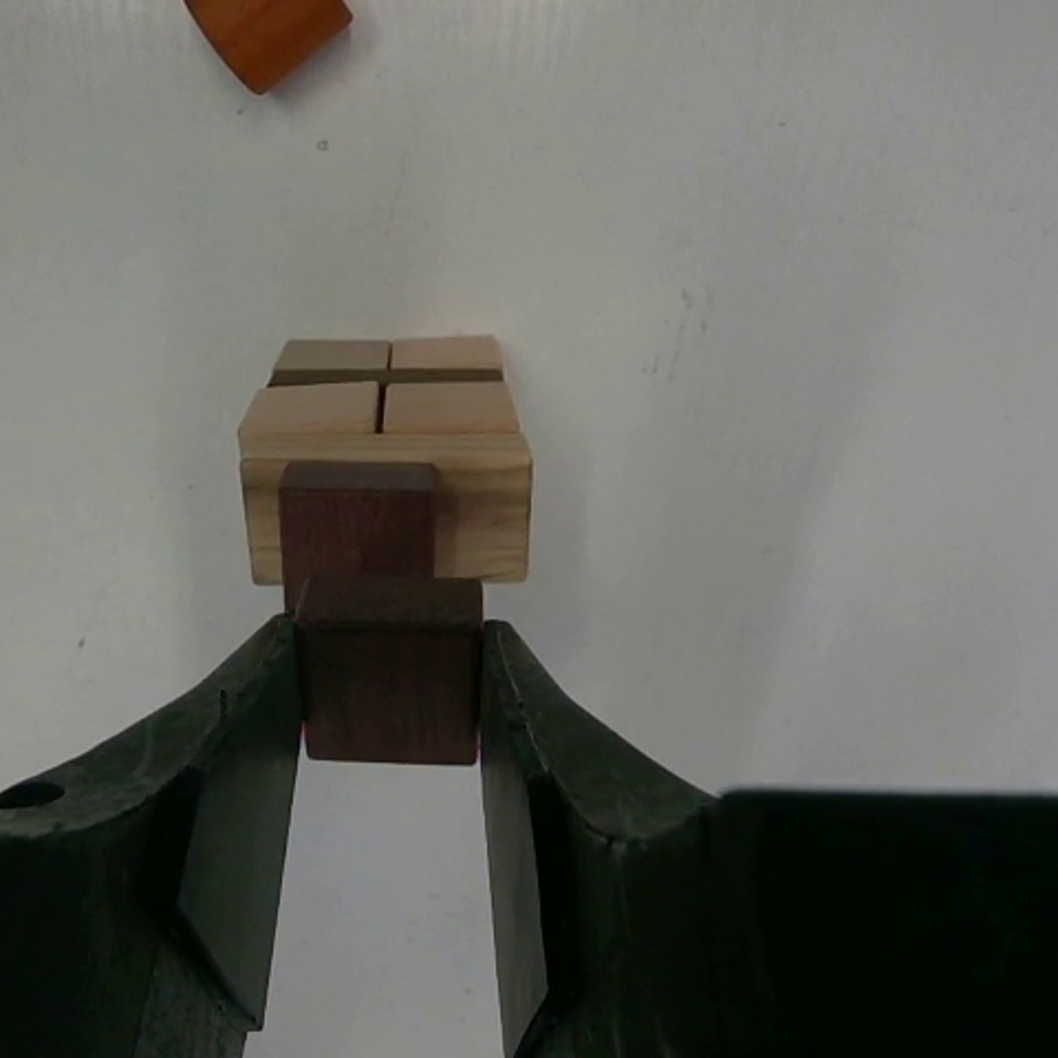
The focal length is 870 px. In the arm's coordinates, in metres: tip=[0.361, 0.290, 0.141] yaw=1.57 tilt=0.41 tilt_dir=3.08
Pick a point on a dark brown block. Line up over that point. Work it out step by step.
Dark brown block: pixel (389, 649)
Where the gripper would land: (392, 632)
Gap right in the image ~ 0.000 m
Gap up in the image ~ 0.004 m
Image right, in the arm's axes = (cos(yaw), sin(yaw)) = (cos(1.57), sin(1.57)) = (0.001, 1.000)
Image up, in the arm's axes = (-sin(yaw), cos(yaw)) = (-1.000, 0.001)
Move = gap right * image right + gap up * image up = 0.000 * (0.001, 1.000) + 0.004 * (-1.000, 0.001) = (-0.004, 0.000) m
New position = tip + move = (0.361, 0.290) + (-0.004, 0.000) = (0.357, 0.290) m
Distance to move = sqrt((-0.004)**2 + 0.000**2) = 0.004 m
Lined up before the move (within 0.02 m)? 0.004 < 0.02, so yes
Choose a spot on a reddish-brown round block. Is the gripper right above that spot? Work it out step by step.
Reddish-brown round block: pixel (265, 38)
Where the gripper would land: (392, 632)
Gap right in the image ~ -0.029 m
Gap up in the image ~ 0.094 m
Image right, in the arm's axes = (cos(yaw), sin(yaw)) = (cos(1.57), sin(1.57)) = (0.001, 1.000)
Image up, in the arm's axes = (-sin(yaw), cos(yaw)) = (-1.000, 0.001)
Move = gap right * image right + gap up * image up = -0.029 * (0.001, 1.000) + 0.094 * (-1.000, 0.001) = (-0.094, -0.029) m
New position = tip + move = (0.361, 0.290) + (-0.094, -0.029) = (0.267, 0.261) m
Distance to move = sqrt((-0.094)**2 + (-0.029)**2) = 0.098 m
Lined up (within 0.02 m)? 0.098 >= 0.02, so no
